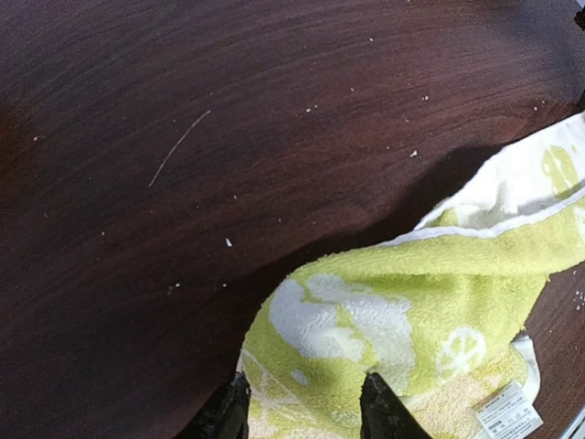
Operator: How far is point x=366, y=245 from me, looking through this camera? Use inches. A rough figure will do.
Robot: 6 inches.
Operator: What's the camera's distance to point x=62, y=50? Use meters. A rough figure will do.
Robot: Depth: 0.16 meters.
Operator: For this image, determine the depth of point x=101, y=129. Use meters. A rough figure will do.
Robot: Roughly 0.15 meters.
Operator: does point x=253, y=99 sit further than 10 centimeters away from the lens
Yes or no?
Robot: yes
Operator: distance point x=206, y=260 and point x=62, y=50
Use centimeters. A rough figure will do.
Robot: My estimate is 20 centimeters.
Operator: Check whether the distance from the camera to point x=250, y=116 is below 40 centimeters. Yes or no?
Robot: yes
